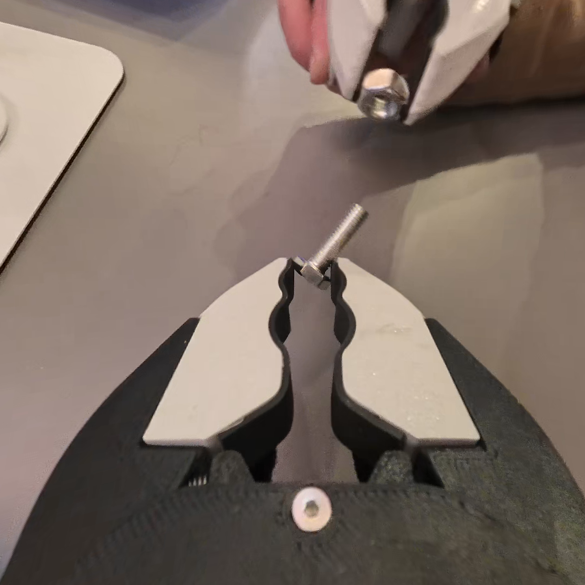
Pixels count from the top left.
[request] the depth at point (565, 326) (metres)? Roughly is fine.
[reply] 0.20 metres.
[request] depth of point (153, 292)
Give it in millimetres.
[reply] 195 millimetres.
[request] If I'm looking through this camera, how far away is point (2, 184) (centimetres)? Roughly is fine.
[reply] 21 centimetres.
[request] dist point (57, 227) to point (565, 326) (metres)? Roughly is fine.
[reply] 0.34 metres.
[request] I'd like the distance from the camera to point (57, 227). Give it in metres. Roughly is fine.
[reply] 0.21 metres.
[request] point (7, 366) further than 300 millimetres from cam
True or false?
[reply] False.
